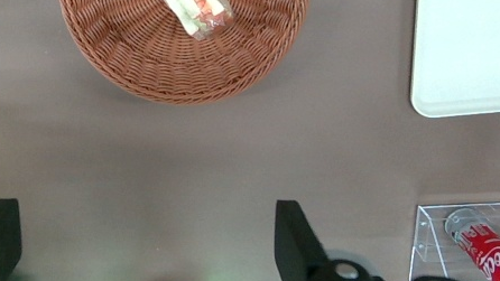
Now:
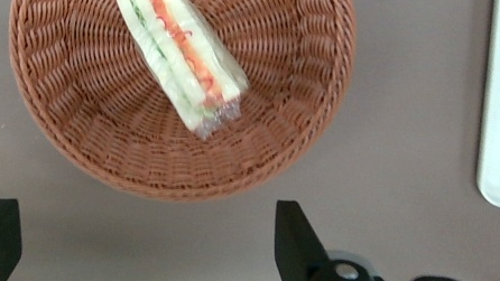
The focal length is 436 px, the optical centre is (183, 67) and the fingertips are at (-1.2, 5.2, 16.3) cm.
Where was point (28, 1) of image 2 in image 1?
out of view
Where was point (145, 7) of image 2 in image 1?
out of view
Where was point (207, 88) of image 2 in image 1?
[201, 6]
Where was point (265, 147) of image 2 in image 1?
[245, 64]
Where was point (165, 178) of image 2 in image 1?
[170, 87]
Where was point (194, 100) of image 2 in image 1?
[193, 14]
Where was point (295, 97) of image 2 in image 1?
[268, 27]
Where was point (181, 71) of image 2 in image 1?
out of view
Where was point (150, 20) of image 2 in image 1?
out of view
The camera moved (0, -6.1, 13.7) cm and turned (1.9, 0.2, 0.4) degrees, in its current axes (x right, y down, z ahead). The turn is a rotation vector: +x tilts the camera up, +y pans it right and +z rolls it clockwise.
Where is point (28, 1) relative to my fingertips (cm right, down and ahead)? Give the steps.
Same point in image 1: out of view, so can't triangulate
Depth by eye ≈ 35.8 cm
Right of the camera = (x − centre x) × depth ÷ focal length = (28 − 183) × 35.8 ÷ 436 = -12.7 cm
Down from the camera = (y − centre y) × depth ÷ focal length = (1 − 67) × 35.8 ÷ 436 = -5.4 cm
From the fingertips = (right, down, depth) − fingertips = (-12.7, -5.4, 35.8) − (-1.2, 5.2, 16.3) = (-11.5, -10.6, 19.5) cm
If I closed now, would that point be between the fingertips? no
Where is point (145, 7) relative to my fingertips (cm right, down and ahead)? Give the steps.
Same point in image 1: out of view, so can't triangulate
Depth by eye ≈ 35.0 cm
Right of the camera = (x − centre x) × depth ÷ focal length = (145 − 183) × 35.0 ÷ 436 = -3.1 cm
Down from the camera = (y − centre y) × depth ÷ focal length = (7 − 67) × 35.0 ÷ 436 = -4.8 cm
From the fingertips = (right, down, depth) − fingertips = (-3.1, -4.8, 35.0) − (-1.2, 5.2, 16.3) = (-1.9, -10.0, 18.7) cm
If I closed now, would that point be between the fingertips? no
